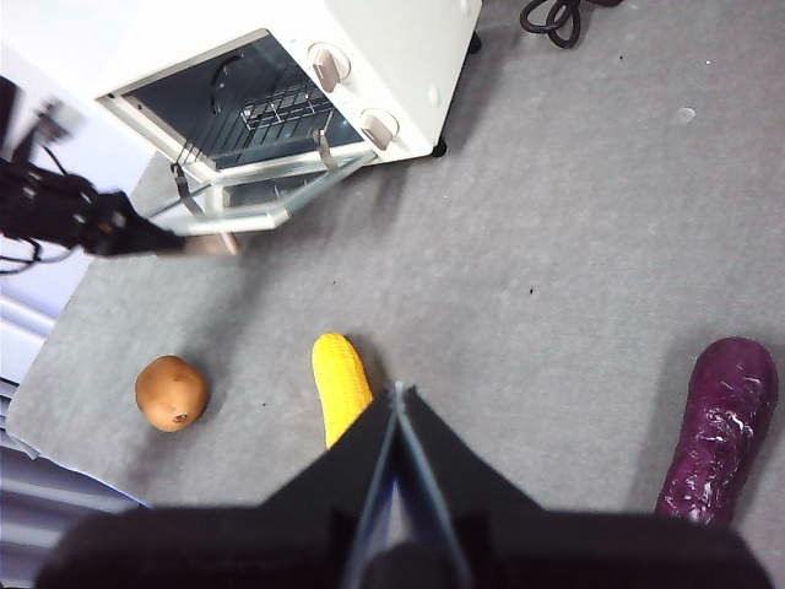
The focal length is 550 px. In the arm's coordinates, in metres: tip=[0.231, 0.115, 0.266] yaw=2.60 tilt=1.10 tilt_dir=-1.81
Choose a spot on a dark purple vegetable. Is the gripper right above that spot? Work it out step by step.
Dark purple vegetable: at (718, 431)
Spot straight below the gripper: (624, 583)
Error right in the image ≈ 0.070 m
Error up in the image ≈ 0.057 m
Image right, in the arm's axes = (cos(yaw), sin(yaw)) = (cos(2.60), sin(2.60)) = (-0.857, 0.516)
Image up, in the arm's axes = (-sin(yaw), cos(yaw)) = (-0.516, -0.857)
Move = error right · image right + error up · image up = 0.070 · (-0.857, 0.516) + 0.057 · (-0.516, -0.857) = (-0.089, -0.013) m
Target = tip + move = (0.231, 0.115) + (-0.089, -0.013) = (0.142, 0.102) m
Distance to move = √((-0.089)² + (-0.013)²) = 0.090 m
Lined up (within 0.02 m)? 0.090 ≥ 0.02, so no
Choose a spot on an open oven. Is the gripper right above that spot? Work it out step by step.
Open oven: at (368, 60)
Spot straight below the gripper: (624, 583)
Error right in the image ≈ -0.085 m
Error up in the image ≈ 0.361 m
Image right, in the arm's axes = (cos(yaw), sin(yaw)) = (cos(2.60), sin(2.60)) = (-0.857, 0.516)
Image up, in the arm's axes = (-sin(yaw), cos(yaw)) = (-0.516, -0.857)
Move = error right · image right + error up · image up = -0.085 · (-0.857, 0.516) + 0.361 · (-0.516, -0.857) = (-0.113, -0.353) m
Target = tip + move = (0.231, 0.115) + (-0.113, -0.353) = (0.118, -0.238) m
Distance to move = √((-0.113)² + (-0.353)²) = 0.371 m
Lined up (within 0.02 m)? 0.371 ≥ 0.02, so no
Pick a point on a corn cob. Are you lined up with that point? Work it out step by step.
Corn cob: at (340, 382)
Spot straight below the gripper: (624, 583)
Error right in the image ≈ -0.181 m
Error up in the image ≈ 0.154 m
Image right, in the arm's axes = (cos(yaw), sin(yaw)) = (cos(2.60), sin(2.60)) = (-0.857, 0.516)
Image up, in the arm's axes = (-sin(yaw), cos(yaw)) = (-0.516, -0.857)
Move = error right · image right + error up · image up = -0.181 · (-0.857, 0.516) + 0.154 · (-0.516, -0.857) = (0.076, -0.225) m
Target = tip + move = (0.231, 0.115) + (0.076, -0.225) = (0.307, -0.110) m
Distance to move = √(0.076² + (-0.225)²) = 0.237 m
Lined up (within 0.02 m)? 0.237 ≥ 0.02, so no
